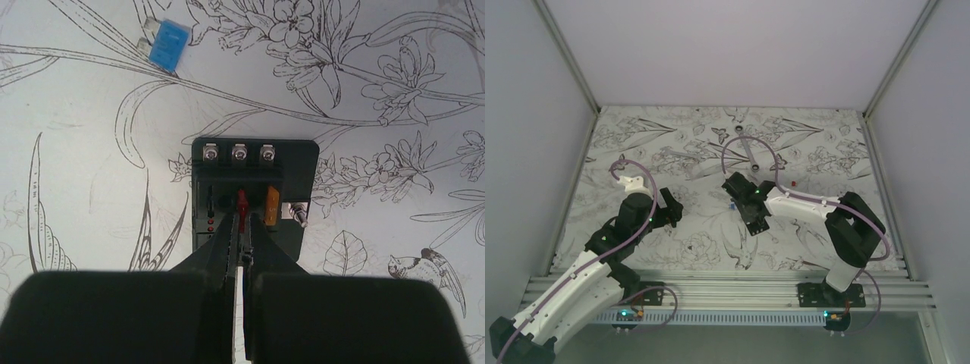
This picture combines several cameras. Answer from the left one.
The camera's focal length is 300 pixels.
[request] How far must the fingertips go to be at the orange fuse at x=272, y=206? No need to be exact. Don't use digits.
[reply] twenty-two millimetres
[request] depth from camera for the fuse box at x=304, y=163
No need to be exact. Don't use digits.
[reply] one hundred sixty-nine millimetres
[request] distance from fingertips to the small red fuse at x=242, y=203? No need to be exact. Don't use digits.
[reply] nine millimetres
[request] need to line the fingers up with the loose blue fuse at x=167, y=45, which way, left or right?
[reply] left
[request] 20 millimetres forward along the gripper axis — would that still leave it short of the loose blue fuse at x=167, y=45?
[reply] yep
